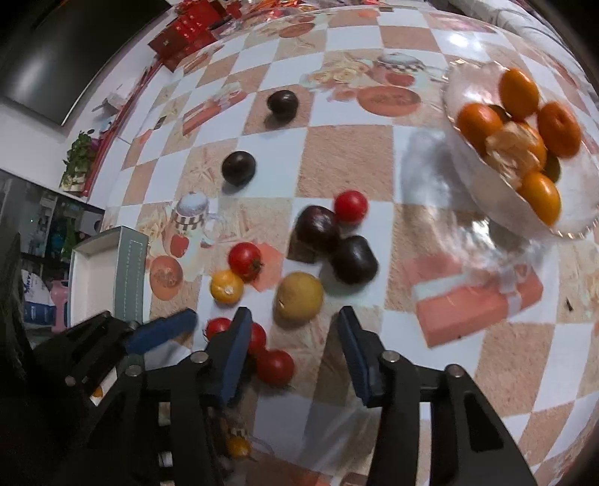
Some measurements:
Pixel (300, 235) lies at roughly 13 cm from the camera.
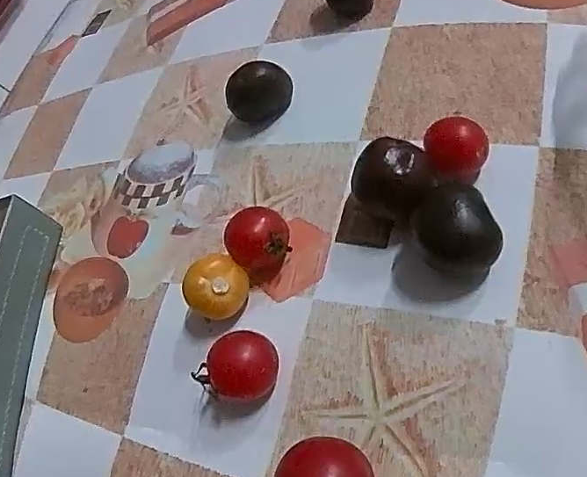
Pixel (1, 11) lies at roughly 160 cm from the camera.
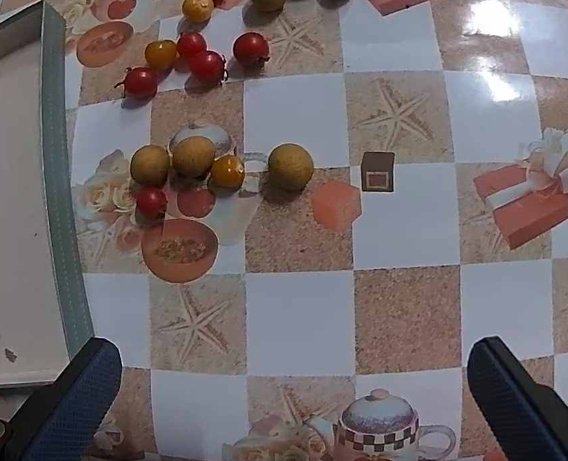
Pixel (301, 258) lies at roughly 25 cm from the camera.
